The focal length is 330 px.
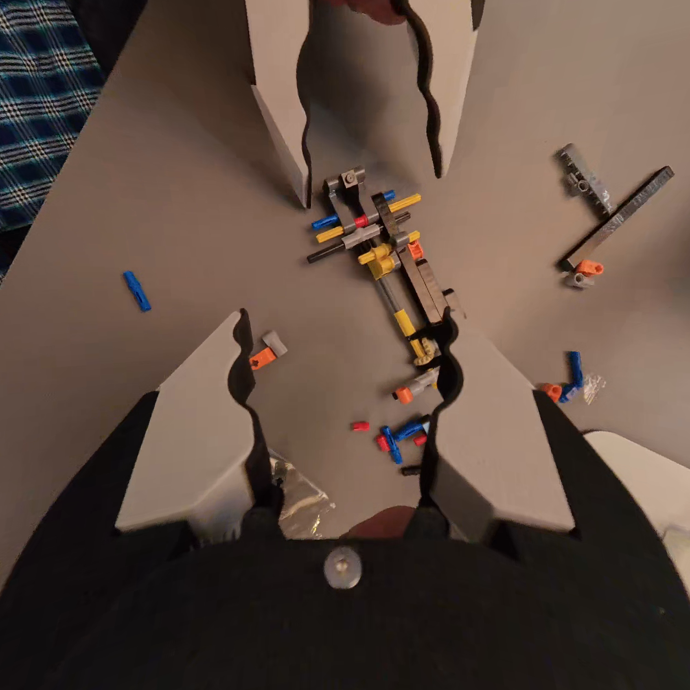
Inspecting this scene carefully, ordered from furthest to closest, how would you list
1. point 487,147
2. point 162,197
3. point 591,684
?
point 487,147, point 162,197, point 591,684

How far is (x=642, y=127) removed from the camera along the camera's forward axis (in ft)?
0.74

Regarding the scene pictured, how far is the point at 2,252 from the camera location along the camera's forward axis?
0.680ft

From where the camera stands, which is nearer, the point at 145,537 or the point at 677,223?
the point at 145,537

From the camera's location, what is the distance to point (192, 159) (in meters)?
0.20

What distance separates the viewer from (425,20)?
13.5 cm

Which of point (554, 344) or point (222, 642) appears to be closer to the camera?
point (222, 642)

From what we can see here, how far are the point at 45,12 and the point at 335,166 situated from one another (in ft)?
0.61

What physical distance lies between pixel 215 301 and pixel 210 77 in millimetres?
135

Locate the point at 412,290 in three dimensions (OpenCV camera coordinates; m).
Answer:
(0.043, -0.034, 0.206)

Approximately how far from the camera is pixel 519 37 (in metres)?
0.22

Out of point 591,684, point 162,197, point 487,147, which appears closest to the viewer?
point 591,684

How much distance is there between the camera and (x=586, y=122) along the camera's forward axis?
22.1 centimetres

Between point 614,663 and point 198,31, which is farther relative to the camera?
point 198,31

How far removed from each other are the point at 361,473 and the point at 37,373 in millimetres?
197

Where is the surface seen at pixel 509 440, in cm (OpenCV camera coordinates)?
(3.8, 2.2, 7.5)

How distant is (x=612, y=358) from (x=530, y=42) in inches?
8.70

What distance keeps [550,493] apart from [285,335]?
0.16 metres

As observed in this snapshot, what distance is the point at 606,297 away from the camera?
8.81 inches

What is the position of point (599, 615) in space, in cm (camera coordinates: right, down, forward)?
(3.7, 3.9, 4.8)

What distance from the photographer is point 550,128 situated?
0.718ft

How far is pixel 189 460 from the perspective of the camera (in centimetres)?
7.0

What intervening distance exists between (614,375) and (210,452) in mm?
263
